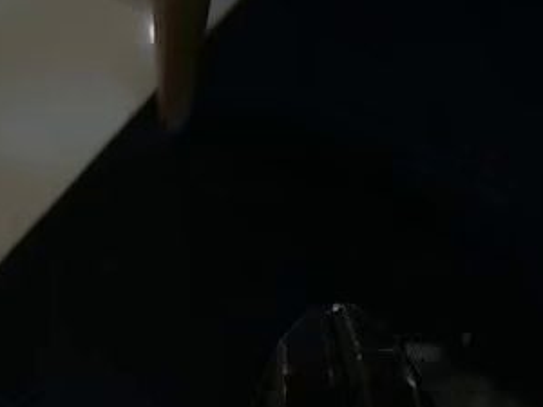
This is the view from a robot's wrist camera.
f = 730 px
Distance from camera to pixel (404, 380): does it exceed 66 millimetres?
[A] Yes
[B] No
[A]
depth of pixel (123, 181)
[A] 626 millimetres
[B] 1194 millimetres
[A]
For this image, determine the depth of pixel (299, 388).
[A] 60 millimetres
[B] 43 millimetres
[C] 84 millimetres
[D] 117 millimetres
[C]
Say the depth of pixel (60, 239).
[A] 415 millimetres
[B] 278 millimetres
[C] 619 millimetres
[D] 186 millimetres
[C]
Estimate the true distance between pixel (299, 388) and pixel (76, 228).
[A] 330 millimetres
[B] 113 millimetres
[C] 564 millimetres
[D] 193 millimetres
[C]
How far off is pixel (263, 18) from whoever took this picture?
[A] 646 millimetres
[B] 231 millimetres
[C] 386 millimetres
[A]
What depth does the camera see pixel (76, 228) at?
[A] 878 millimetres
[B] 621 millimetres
[B]
